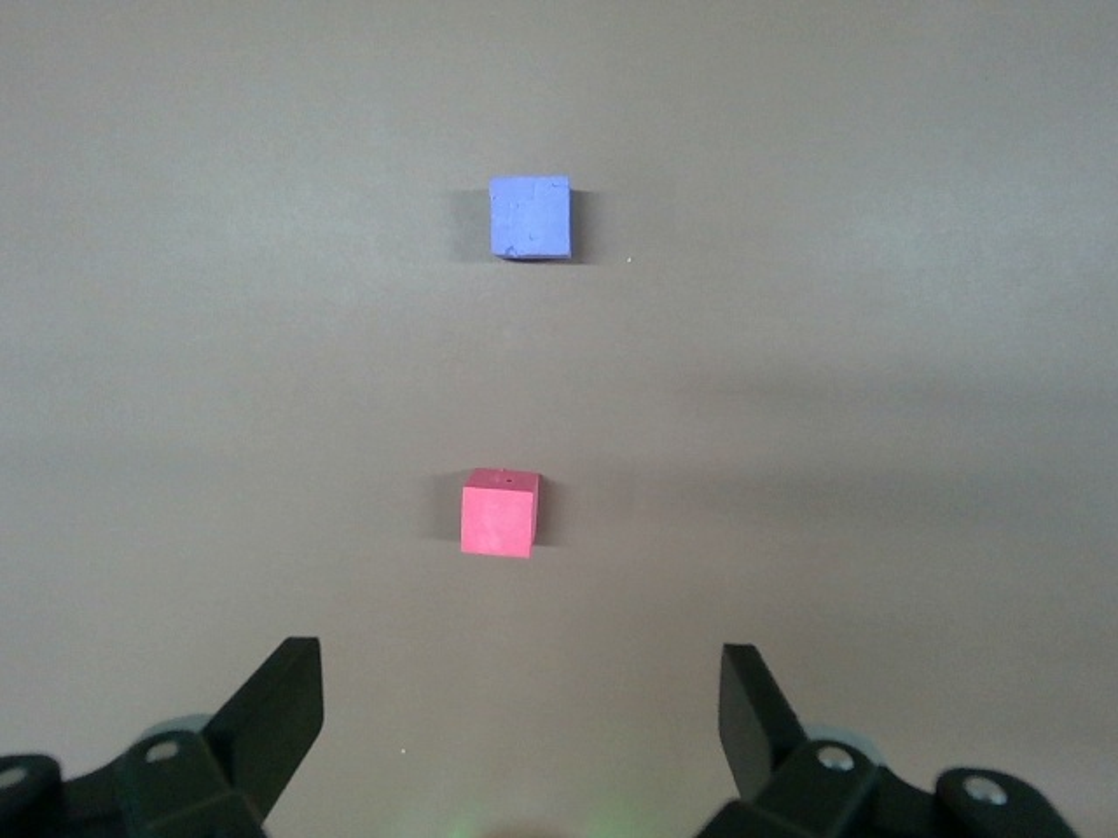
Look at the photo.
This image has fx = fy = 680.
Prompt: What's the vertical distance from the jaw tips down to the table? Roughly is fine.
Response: 45 centimetres

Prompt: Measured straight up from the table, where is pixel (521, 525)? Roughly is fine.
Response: 5 centimetres

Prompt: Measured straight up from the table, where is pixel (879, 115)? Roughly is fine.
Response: 0 centimetres

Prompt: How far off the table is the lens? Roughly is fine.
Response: 60 centimetres

